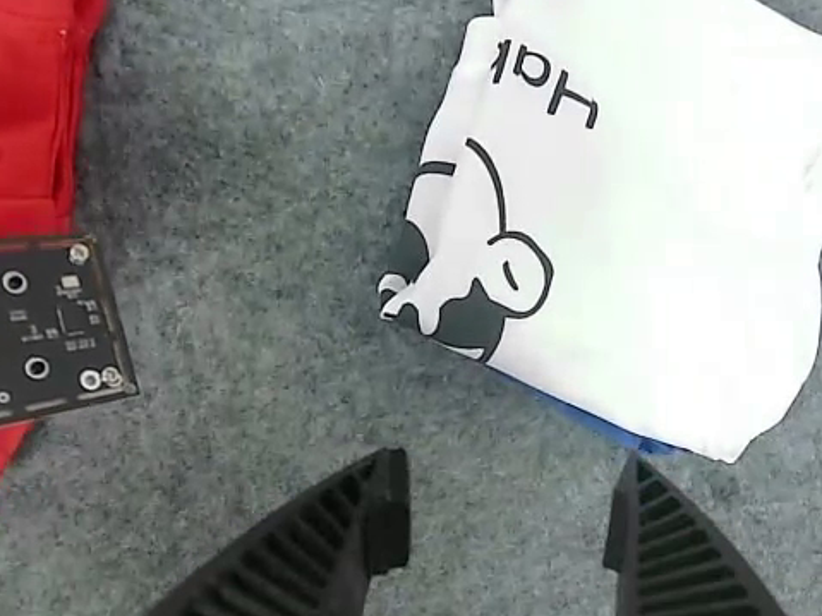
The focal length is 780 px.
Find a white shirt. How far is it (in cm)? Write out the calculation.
Location: (652, 229)
Opposite edges: (437, 107), (820, 260)
Size in pixels = sqrt((820 - 437)**2 + (260 - 107)**2) = 412 px
True size ~ 14.1 cm
Distance = focal length * true size / size in pixels = 780 * 14.1 / 412 = 26.7 cm
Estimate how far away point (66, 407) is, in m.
0.171
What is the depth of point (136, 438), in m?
0.265
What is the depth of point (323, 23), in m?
0.276
